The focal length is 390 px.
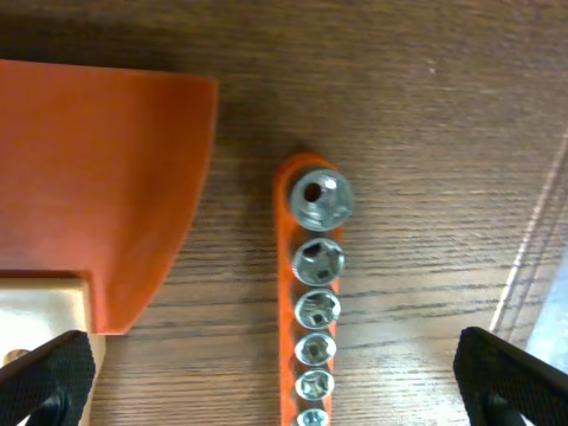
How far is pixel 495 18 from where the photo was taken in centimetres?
11.1

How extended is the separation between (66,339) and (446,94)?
0.396 feet

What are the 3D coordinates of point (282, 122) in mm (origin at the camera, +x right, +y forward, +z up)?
(-1, 110, 26)

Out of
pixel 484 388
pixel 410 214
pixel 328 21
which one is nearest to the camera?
pixel 484 388

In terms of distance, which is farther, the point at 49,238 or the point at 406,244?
the point at 406,244

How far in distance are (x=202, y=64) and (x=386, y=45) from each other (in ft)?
0.169

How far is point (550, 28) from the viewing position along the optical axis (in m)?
0.114

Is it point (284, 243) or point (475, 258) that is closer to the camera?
point (284, 243)

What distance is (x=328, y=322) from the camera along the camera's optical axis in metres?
0.108

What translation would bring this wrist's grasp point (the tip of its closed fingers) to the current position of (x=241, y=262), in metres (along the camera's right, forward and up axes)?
(-0.010, 0.026, 0.018)

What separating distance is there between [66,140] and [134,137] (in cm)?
1.6

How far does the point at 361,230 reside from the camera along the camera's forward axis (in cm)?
12.4

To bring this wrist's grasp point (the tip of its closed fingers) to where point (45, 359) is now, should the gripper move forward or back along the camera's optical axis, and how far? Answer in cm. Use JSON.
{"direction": "back", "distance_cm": 1.9}

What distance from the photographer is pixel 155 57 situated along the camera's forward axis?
0.329ft

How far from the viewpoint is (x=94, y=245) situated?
9.9 cm

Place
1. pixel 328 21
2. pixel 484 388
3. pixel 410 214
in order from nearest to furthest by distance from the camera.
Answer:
pixel 484 388 < pixel 328 21 < pixel 410 214

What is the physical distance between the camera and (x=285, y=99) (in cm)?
10.9

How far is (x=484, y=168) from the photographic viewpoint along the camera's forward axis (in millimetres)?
124

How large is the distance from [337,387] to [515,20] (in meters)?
0.132

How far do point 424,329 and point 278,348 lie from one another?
0.053m

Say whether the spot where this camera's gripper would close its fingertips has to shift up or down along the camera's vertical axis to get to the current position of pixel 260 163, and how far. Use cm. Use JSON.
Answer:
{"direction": "up", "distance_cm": 4.8}

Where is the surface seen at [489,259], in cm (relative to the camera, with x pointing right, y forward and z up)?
(7.1, 13.4, -1.6)

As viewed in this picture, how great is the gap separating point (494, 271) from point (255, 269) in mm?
84

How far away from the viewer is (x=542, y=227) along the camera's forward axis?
0.133 meters

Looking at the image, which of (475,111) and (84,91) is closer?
(84,91)

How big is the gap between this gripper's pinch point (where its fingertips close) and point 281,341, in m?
0.025

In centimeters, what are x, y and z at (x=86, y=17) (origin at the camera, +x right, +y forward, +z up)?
(-5.0, 9.5, 5.0)
